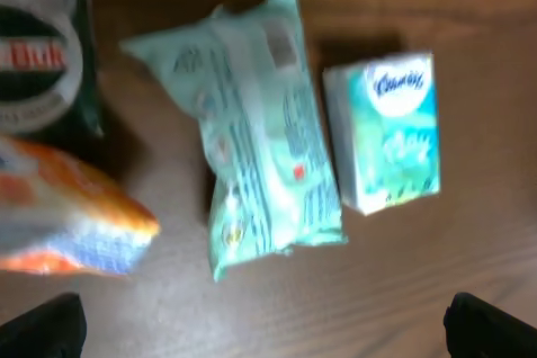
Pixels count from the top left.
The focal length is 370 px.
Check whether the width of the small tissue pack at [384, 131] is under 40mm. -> no
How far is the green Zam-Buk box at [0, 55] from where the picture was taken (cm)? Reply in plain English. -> The distance between the lens and the green Zam-Buk box at [0, 55] is 12.9cm.
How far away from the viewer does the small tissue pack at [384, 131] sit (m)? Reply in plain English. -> From the viewpoint of this photo, the small tissue pack at [384, 131] is 0.176m away.
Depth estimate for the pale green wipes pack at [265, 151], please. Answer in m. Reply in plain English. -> The pale green wipes pack at [265, 151] lies at roughly 0.155m from the camera.
